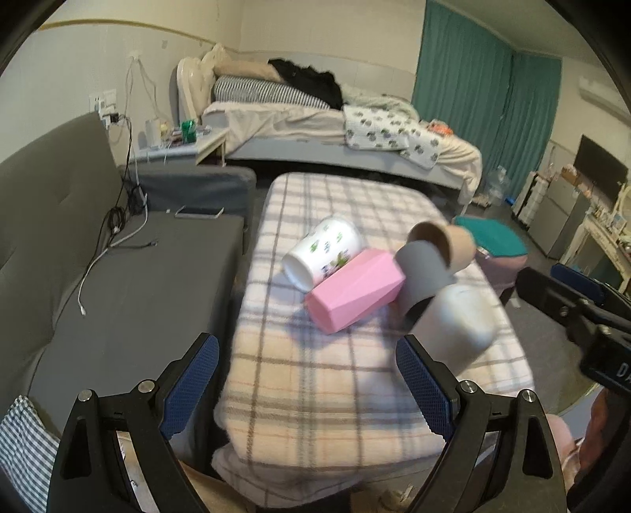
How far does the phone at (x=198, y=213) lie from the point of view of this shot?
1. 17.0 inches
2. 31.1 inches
2
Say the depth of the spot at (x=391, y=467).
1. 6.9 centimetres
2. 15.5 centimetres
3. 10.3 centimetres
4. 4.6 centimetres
2
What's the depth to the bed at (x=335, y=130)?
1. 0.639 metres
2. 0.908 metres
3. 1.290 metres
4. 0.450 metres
3
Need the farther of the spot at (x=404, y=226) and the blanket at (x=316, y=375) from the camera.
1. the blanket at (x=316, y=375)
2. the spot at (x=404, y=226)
2
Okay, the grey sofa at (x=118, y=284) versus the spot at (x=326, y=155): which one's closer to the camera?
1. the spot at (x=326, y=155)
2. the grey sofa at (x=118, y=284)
2
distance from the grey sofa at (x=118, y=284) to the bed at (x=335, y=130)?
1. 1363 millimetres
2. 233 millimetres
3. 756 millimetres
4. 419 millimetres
1
